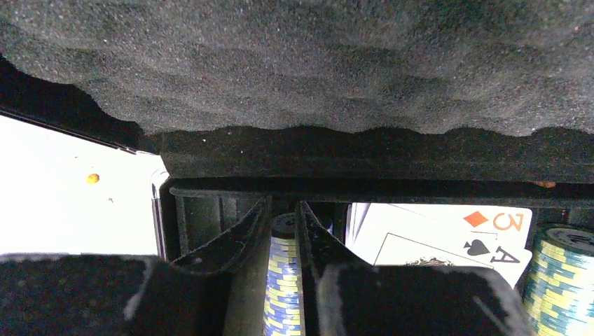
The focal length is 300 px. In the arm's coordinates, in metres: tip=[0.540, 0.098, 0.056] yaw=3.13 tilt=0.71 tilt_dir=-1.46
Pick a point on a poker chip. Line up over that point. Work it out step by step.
Poker chip: pixel (560, 281)
Spot straight below the gripper: (283, 205)
Error right in the picture: about 0.134 m
Error up in the picture: about -0.033 m
Picture right, in the arm's axes = (cos(yaw), sin(yaw)) = (cos(3.13), sin(3.13)) = (-1.000, 0.012)
Picture up, in the arm's axes = (-sin(yaw), cos(yaw)) = (-0.012, -1.000)
Move = error right * picture right + error up * picture up = 0.134 * (-1.000, 0.012) + (-0.033) * (-0.012, -1.000) = (-0.134, 0.035) m
Target = tip + move = (0.540, 0.098) + (-0.134, 0.035) = (0.406, 0.133) m
Length of the move = sqrt((-0.134)^2 + 0.035^2) = 0.138 m
Lined up before the move (within 0.02 m)? 0.138 >= 0.02, so no
